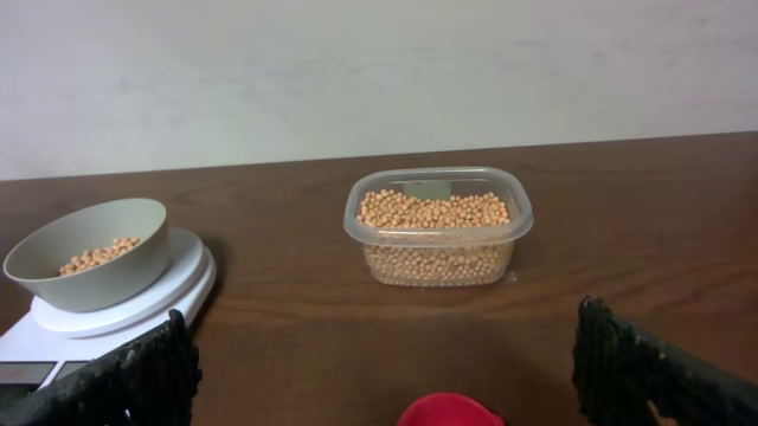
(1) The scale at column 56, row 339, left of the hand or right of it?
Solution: left
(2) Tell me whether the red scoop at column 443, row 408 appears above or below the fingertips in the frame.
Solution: Below
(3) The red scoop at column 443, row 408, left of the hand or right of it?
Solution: right
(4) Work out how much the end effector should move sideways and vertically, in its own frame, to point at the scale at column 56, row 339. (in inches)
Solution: left: 10.2, then down: 6.0
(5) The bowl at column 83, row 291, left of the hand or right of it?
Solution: left
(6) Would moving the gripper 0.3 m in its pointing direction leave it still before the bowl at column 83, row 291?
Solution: Nope
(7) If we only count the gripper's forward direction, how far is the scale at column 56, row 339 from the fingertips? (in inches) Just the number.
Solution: 6.4
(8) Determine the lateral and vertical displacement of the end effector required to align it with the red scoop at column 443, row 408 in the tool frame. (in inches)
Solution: right: 1.5, then down: 4.8
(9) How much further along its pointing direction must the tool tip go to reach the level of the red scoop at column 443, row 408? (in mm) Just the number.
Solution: 80
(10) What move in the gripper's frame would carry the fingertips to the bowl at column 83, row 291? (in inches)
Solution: left: 8.6, then down: 4.0, then forward: 6.3
